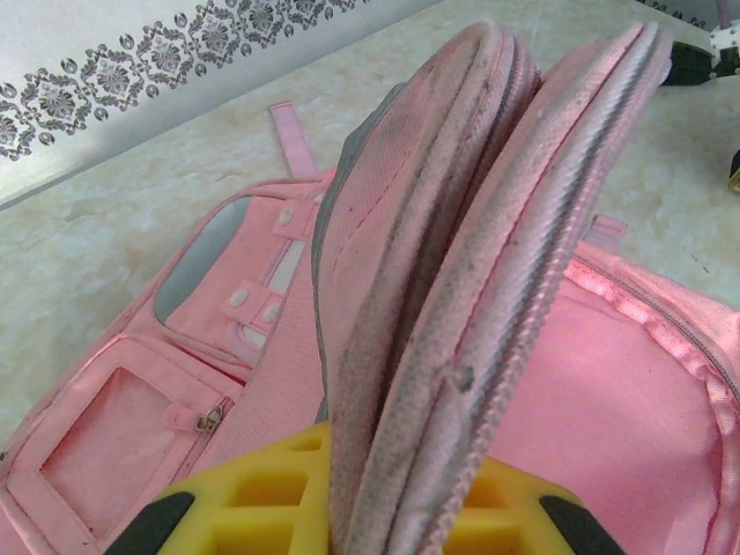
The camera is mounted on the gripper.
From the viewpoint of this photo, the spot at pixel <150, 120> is 20.6 in away.
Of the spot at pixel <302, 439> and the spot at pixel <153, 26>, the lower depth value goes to the spot at pixel <302, 439>.
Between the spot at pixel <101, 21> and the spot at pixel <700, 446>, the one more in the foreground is the spot at pixel <700, 446>.
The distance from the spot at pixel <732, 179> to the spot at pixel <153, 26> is 23.2 in.
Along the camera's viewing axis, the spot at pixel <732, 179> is 16.7 in out.
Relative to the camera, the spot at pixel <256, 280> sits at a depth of 11.5 in.
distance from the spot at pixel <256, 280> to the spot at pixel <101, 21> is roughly 13.4 in
